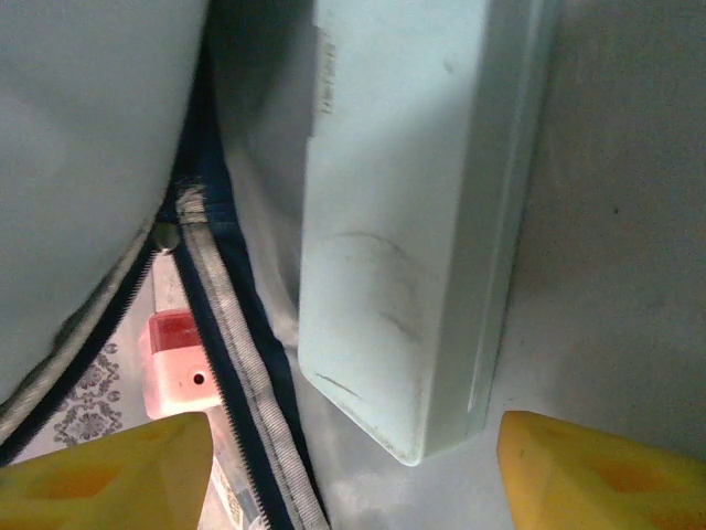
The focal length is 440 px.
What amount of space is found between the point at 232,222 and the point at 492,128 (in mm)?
125

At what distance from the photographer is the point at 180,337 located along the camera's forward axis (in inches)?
12.83

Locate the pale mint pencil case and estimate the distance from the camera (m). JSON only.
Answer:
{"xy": [419, 221], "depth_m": 0.092}

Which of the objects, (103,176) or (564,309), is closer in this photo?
(564,309)

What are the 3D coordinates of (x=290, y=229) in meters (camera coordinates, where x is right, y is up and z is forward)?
(-0.023, 0.015, 0.163)

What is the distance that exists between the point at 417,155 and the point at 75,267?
9.7 centimetres

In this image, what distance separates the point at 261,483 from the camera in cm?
15.0

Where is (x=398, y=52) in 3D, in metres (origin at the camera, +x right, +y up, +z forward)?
(0.010, 0.046, 0.091)

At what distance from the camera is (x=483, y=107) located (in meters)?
0.081

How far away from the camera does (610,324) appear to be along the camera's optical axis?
8.1 centimetres

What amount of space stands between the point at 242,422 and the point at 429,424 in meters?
0.083

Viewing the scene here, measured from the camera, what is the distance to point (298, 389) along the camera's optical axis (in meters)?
0.167

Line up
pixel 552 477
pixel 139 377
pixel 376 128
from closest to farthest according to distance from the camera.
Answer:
pixel 552 477
pixel 376 128
pixel 139 377

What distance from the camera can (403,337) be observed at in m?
0.099

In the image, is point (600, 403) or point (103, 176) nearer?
point (600, 403)

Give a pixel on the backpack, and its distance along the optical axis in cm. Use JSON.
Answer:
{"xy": [248, 366], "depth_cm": 16.1}

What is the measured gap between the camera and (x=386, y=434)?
0.348ft

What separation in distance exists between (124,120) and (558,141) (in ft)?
0.350

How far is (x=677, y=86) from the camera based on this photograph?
0.230 feet
